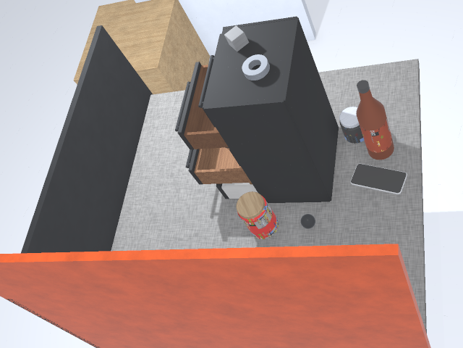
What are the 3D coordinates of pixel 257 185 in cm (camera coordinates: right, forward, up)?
(7.4, 172.1, -3.2)

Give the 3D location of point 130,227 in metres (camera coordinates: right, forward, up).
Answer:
(-0.328, 1.948, -0.173)

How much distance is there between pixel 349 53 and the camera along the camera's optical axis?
10.657ft

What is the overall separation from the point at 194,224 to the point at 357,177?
51.7 cm

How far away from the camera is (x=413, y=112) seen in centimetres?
178.9

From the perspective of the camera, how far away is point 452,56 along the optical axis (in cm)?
299.6

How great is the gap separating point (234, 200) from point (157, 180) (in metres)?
0.308

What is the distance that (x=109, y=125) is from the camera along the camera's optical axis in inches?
77.50

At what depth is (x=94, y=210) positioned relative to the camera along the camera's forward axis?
1857 mm

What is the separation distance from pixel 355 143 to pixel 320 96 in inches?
8.63

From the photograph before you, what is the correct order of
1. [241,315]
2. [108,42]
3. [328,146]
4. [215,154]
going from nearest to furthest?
[241,315]
[328,146]
[215,154]
[108,42]

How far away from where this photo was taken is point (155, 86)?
3128mm

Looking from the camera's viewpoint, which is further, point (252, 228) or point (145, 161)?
point (145, 161)

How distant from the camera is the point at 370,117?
158.9cm

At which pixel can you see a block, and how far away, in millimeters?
[236, 38], 1471 millimeters

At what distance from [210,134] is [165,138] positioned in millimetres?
570

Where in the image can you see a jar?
[351,125]

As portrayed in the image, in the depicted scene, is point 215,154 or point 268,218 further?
point 215,154

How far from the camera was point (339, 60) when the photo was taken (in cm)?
324.7
